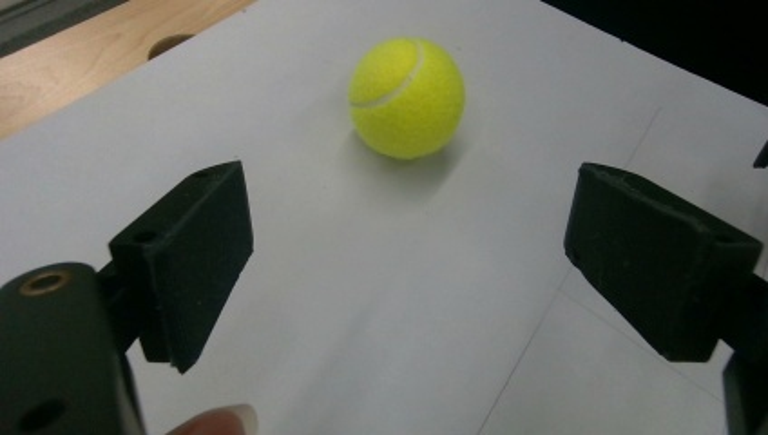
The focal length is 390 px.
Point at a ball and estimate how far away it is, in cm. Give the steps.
Location: (408, 98)
Opposite edges: (406, 38), (406, 158)
Span in the image = 158 − 38 = 120 px
Physical span ≈ 6.2 cm
Depth = focal length × physical span ÷ span in the image = 390 × 6.2 ÷ 120 = 20.1 cm
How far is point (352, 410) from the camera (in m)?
0.174
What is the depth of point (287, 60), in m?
0.283
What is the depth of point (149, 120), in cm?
24.3
